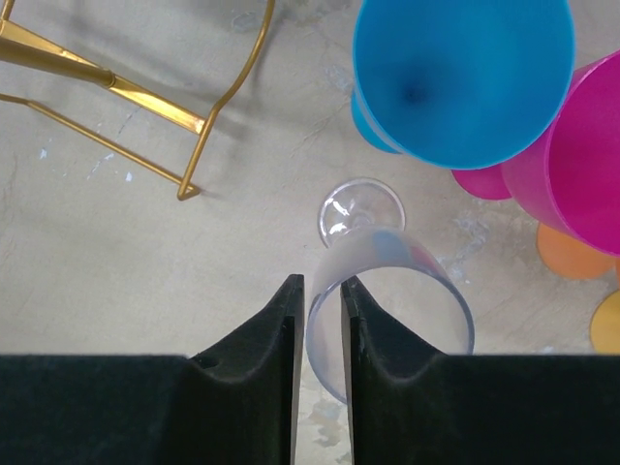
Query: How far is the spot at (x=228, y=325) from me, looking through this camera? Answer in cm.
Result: Approx. 36.3 centimetres.
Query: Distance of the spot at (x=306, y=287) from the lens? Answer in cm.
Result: Approx. 35.0 centimetres.
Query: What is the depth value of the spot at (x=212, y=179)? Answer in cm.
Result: Approx. 33.8 centimetres.
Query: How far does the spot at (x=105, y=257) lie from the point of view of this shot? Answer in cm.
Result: Approx. 35.8 centimetres.
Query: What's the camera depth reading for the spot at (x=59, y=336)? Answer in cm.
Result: Approx. 37.8 centimetres.
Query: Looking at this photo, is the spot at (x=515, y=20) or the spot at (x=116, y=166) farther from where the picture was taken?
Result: The spot at (x=116, y=166).
